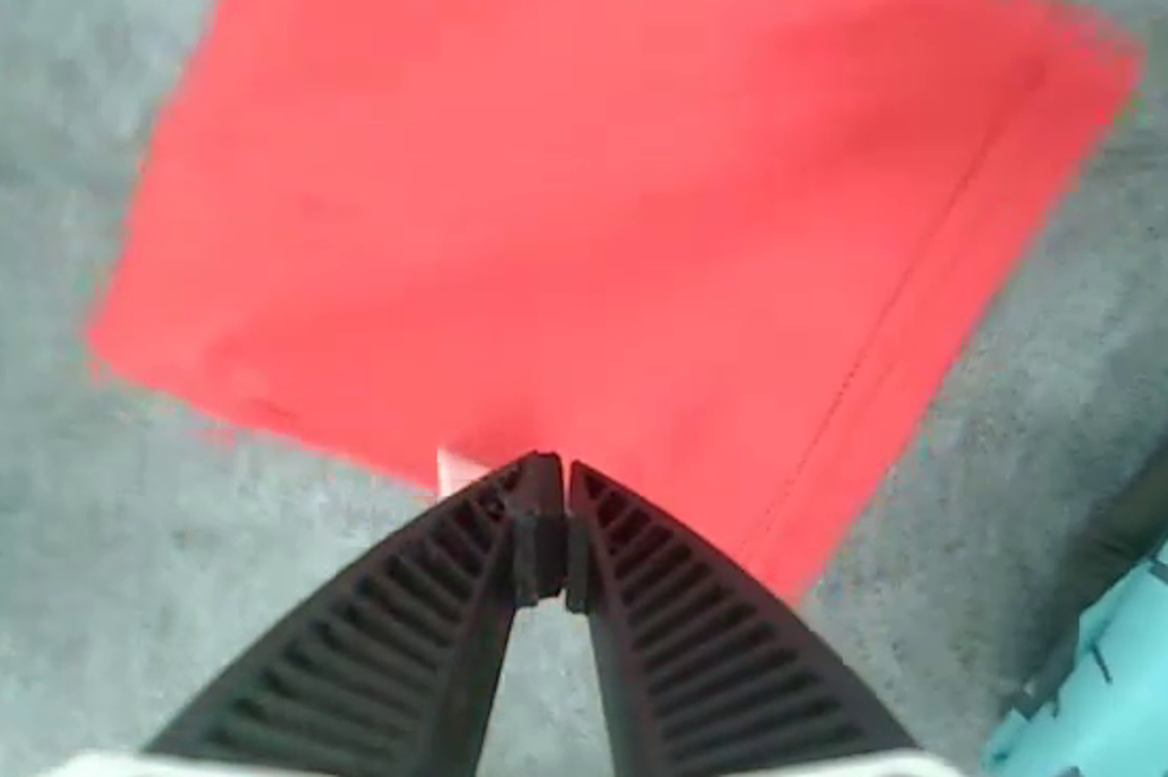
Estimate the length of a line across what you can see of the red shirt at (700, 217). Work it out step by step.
Actual size ≈ 18.8 cm
Edges: (216, 13), (970, 332)
Size in the image = √((970 − 216)² + (332 − 13)²) = 819 px
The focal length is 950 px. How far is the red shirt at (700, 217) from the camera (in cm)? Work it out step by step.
Depth = focal length × actual size / size in the image = 950 × 18.8 / 819 = 21.8 cm
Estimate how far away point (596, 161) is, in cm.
21.9
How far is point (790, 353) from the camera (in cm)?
23.3
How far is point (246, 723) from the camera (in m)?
0.081
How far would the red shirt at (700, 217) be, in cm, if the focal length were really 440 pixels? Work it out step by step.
Depth = focal length × actual size / size in the image = 440 × 18.8 / 819 = 10.1 cm
